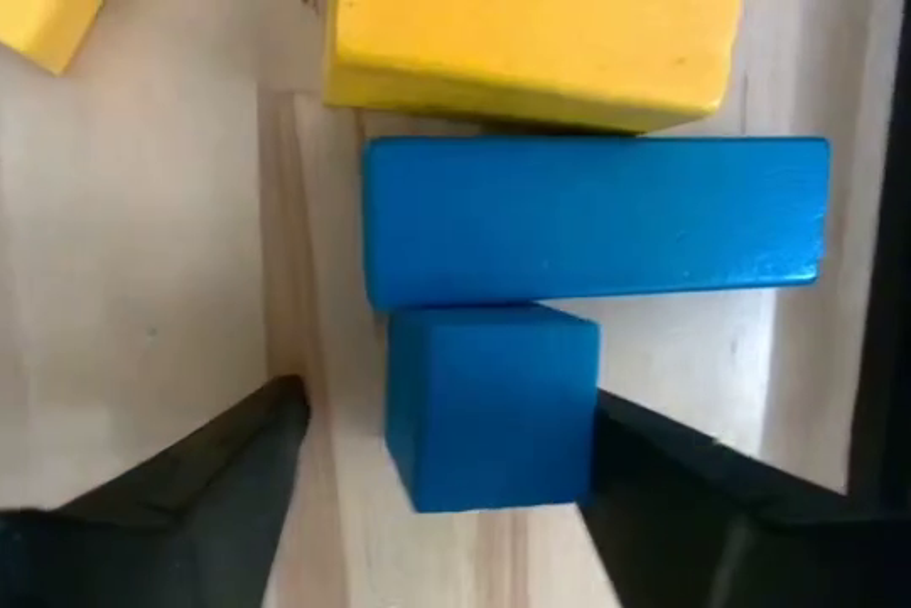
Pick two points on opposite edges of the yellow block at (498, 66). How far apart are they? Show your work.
Physical size ≈ 5.7 cm
Opposite edges: (326, 66), (731, 66)
Size in pixels = 731 − 326 = 405 px
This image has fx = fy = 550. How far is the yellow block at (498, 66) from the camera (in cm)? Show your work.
Distance from the camera = focal length × physical size ÷ size in pixels = 550 × 5.7 ÷ 405 = 7.7 cm
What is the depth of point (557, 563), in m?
0.124
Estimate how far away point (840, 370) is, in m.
0.130
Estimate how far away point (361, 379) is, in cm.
10.9
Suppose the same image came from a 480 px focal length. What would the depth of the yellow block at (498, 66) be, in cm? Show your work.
Distance from the camera = focal length × physical size ÷ size in pixels = 480 × 5.7 ÷ 405 = 6.8 cm
